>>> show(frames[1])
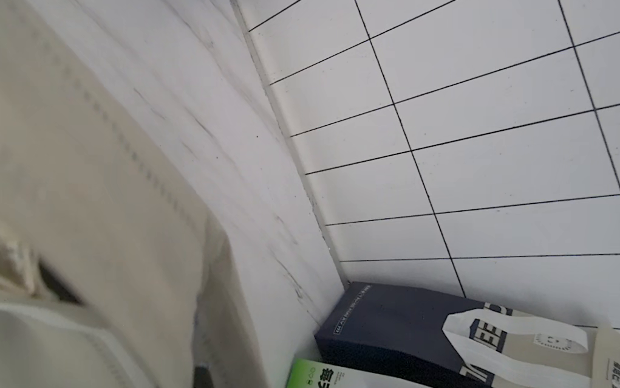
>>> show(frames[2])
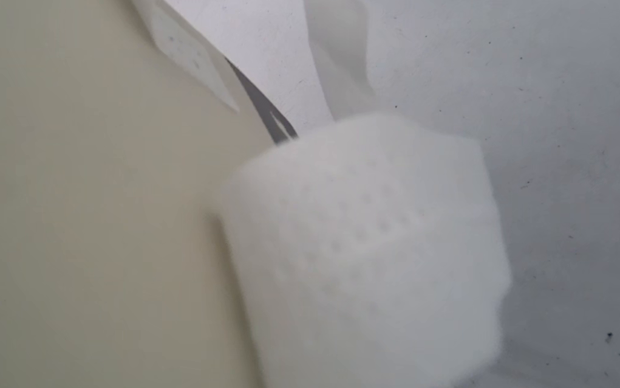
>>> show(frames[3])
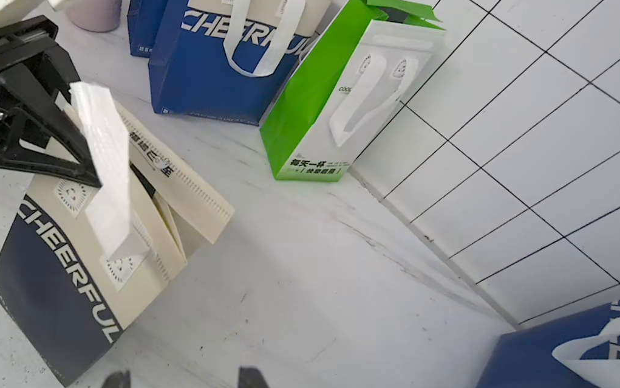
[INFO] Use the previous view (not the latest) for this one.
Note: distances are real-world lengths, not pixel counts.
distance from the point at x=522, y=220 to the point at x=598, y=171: 4 cm
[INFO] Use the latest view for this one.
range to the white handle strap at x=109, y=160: 22 cm
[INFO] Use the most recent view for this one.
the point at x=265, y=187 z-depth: 65 cm
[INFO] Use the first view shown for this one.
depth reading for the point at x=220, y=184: 46 cm
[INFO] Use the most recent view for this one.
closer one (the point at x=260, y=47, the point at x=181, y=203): the point at x=181, y=203
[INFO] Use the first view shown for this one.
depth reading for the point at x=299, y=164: 62 cm
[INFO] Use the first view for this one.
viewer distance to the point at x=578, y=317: 55 cm
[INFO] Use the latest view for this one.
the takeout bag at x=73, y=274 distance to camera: 28 cm
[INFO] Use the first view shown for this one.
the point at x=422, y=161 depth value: 55 cm
